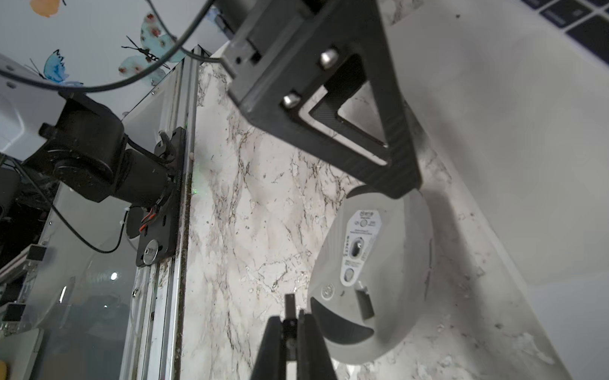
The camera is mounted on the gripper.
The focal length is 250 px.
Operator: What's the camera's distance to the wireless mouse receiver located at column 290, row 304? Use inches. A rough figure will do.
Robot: 4
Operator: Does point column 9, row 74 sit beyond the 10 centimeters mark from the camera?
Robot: yes
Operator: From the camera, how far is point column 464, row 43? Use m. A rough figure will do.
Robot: 0.20
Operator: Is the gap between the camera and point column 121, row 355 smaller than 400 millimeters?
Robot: yes
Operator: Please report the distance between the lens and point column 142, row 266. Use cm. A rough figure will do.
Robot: 31
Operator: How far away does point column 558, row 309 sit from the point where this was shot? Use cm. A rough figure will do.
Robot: 13
